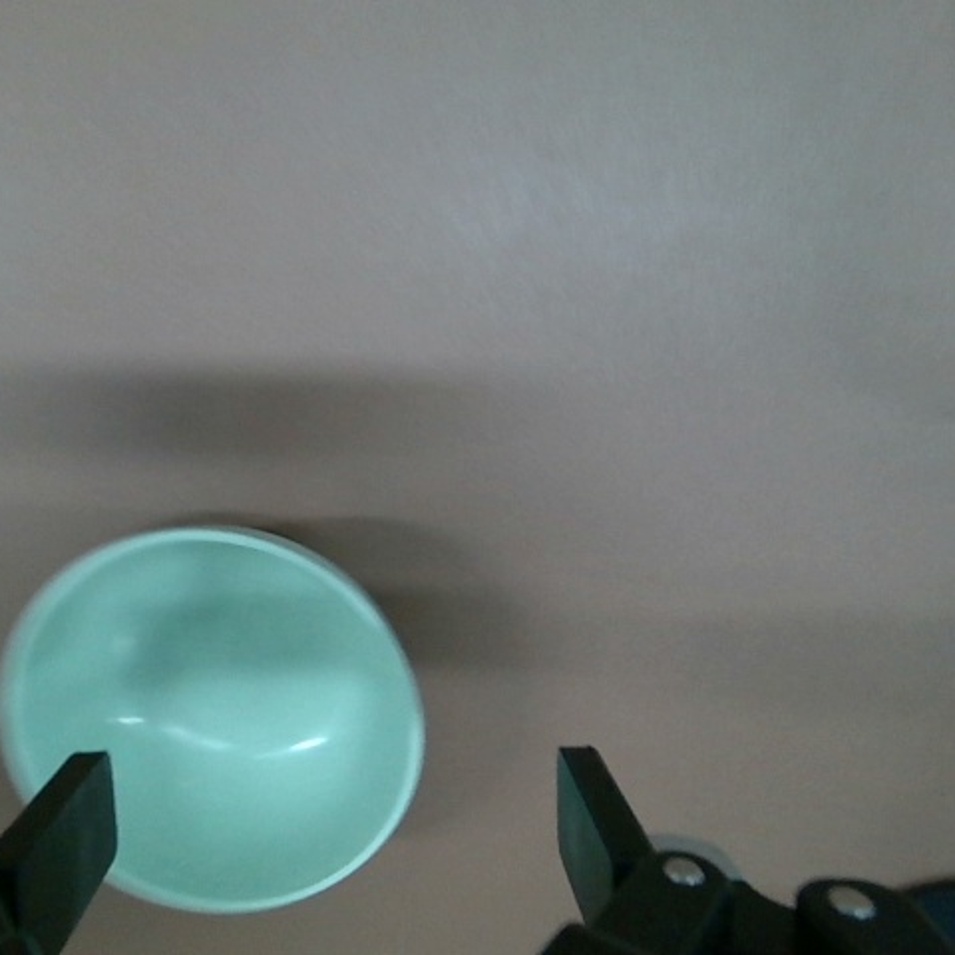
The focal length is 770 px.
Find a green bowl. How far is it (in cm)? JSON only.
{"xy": [239, 681], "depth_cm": 29.4}
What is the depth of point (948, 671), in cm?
28.6
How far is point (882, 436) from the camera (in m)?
0.267
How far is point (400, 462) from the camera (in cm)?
27.6
